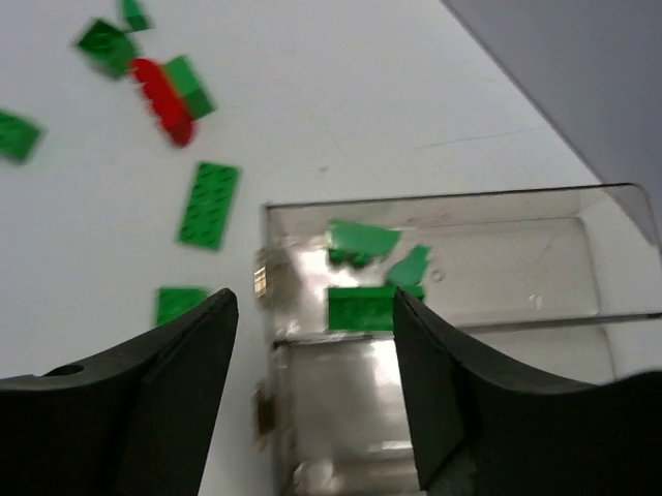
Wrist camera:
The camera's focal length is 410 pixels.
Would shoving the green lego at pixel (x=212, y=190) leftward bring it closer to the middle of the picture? no
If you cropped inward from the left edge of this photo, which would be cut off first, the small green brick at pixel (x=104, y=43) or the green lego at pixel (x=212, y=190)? the small green brick
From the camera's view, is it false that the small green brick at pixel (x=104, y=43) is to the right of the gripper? yes
